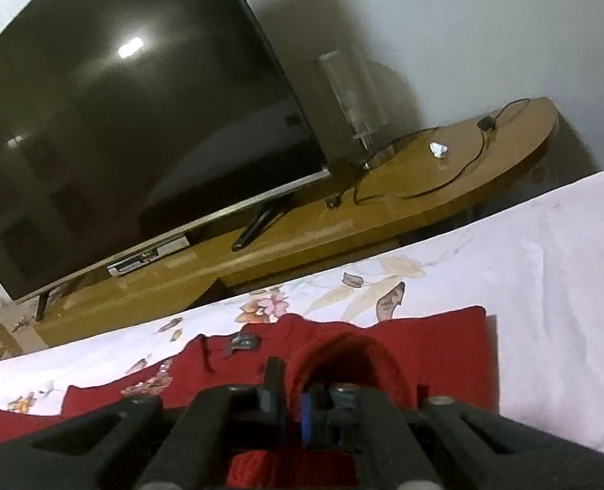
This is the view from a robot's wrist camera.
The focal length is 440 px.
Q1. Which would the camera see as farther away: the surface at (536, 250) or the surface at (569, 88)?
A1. surface at (569, 88)

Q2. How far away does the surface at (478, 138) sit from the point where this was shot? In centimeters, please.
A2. 88

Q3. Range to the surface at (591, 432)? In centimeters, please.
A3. 18

